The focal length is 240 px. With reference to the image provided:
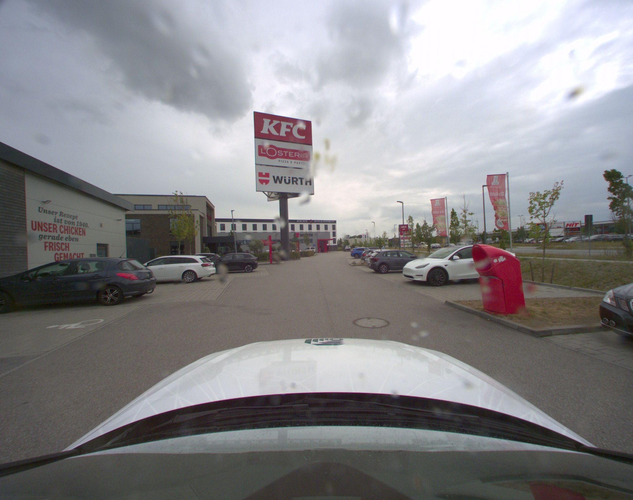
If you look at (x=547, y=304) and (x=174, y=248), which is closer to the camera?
(x=547, y=304)

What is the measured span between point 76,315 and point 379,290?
29.1 feet

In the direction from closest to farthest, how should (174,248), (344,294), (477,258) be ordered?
(477,258), (344,294), (174,248)

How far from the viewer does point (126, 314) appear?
6.06 m

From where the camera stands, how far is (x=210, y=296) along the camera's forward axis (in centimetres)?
840

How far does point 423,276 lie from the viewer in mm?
9374

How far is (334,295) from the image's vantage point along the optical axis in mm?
7895

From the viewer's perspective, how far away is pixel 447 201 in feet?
79.1

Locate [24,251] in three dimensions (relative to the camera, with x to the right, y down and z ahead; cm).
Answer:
(-1332, 12, 1065)

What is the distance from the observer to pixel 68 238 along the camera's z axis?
13247mm

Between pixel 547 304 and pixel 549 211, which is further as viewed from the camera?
pixel 549 211

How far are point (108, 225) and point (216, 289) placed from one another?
13.1m

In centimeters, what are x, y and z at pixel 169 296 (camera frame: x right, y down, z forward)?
(-552, 172, 863)

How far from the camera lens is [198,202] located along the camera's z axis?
111 feet

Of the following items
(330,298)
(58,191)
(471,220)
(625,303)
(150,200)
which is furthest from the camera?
(150,200)

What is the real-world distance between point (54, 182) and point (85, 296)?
32.5ft

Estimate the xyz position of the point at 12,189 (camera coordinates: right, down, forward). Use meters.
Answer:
(-13.25, -2.50, 10.17)

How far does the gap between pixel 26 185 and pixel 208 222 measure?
2839 cm

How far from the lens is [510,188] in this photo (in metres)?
16.6

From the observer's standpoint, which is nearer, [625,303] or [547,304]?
[625,303]

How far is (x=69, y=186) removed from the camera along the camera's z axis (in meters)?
13.6

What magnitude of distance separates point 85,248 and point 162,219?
16222 mm

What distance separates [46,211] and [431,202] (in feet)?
93.7
